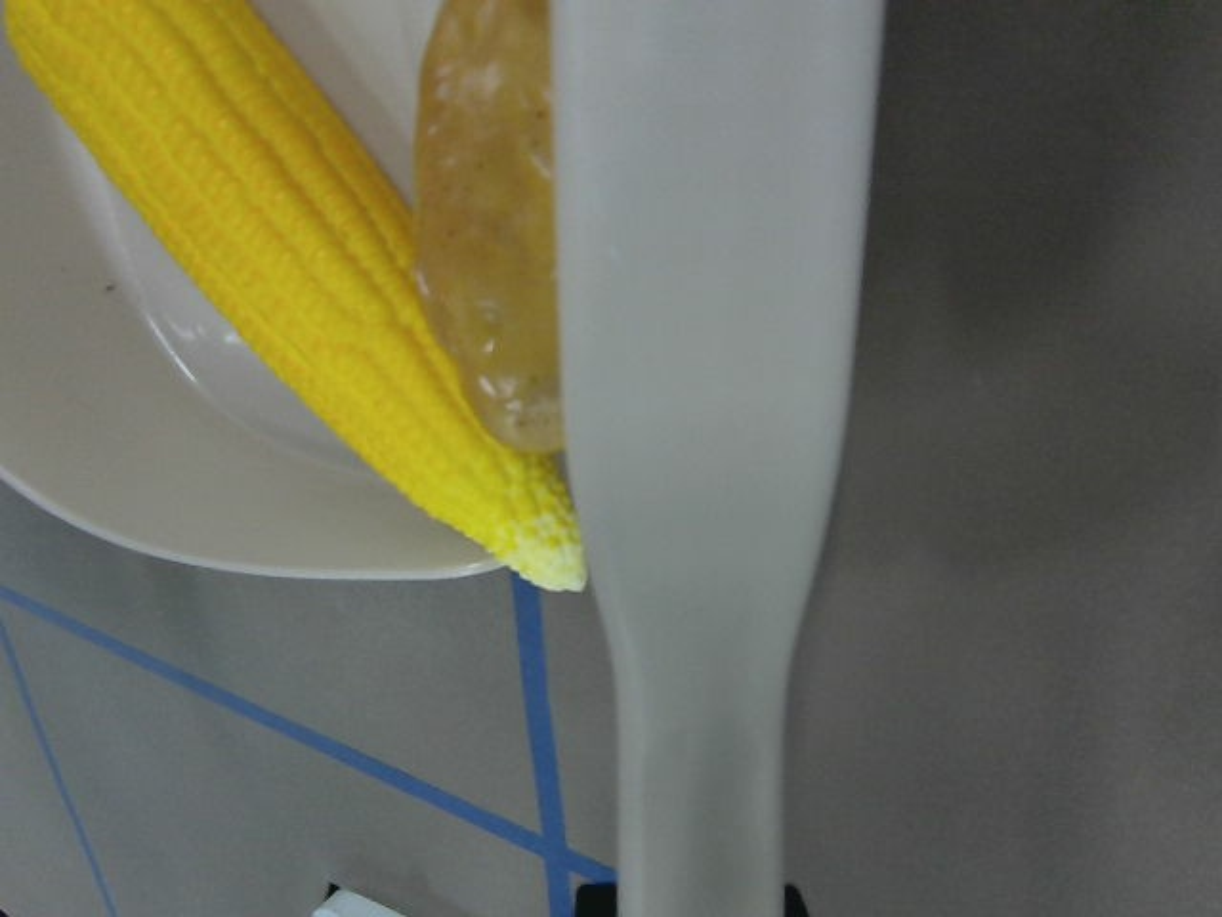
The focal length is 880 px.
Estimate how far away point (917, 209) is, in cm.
16.4
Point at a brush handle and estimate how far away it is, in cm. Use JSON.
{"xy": [715, 119], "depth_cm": 9.0}
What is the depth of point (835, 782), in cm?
22.5
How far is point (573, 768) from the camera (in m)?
0.280
